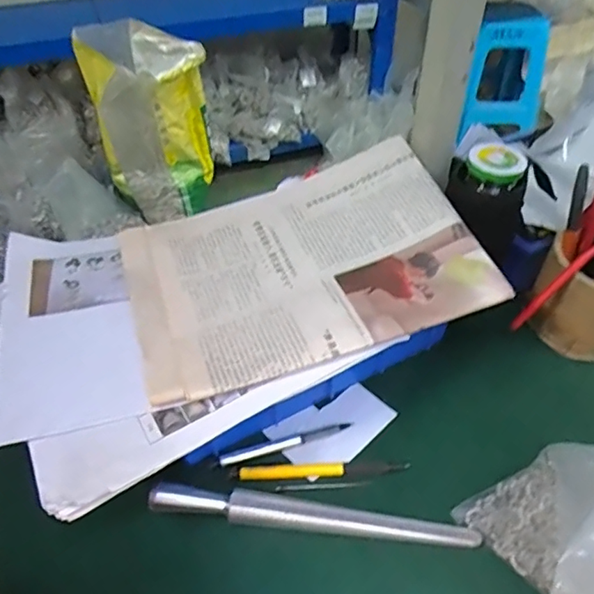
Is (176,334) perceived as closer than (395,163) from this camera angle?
Yes

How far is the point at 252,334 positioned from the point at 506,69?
241.4 cm

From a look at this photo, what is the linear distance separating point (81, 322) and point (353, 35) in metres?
2.033

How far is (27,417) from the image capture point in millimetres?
373

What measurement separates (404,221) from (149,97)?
131.3cm

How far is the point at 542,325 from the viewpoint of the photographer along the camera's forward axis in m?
0.529

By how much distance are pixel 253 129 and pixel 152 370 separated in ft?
5.883

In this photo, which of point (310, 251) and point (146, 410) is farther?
point (310, 251)

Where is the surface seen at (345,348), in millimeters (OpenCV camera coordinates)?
(36, 38, 398)

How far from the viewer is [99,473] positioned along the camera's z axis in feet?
1.123

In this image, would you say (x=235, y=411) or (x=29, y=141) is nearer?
(x=235, y=411)

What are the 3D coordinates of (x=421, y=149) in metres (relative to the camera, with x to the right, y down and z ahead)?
(0.115, -0.136, 0.494)

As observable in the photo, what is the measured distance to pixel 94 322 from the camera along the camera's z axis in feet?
1.445

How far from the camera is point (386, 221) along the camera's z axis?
0.478 m

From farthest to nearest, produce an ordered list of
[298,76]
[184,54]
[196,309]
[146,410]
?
[298,76] > [184,54] > [196,309] > [146,410]

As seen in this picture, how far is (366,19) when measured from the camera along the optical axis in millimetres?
1818

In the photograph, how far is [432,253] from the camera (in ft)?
1.487

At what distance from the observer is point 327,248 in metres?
0.473

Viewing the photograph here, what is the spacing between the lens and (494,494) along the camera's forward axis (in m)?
0.416

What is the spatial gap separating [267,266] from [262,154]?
1.737 metres

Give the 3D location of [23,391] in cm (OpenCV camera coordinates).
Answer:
(-19.6, 6.8, 39.1)

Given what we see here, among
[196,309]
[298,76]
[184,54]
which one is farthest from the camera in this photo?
[298,76]

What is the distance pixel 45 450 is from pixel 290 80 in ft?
6.151
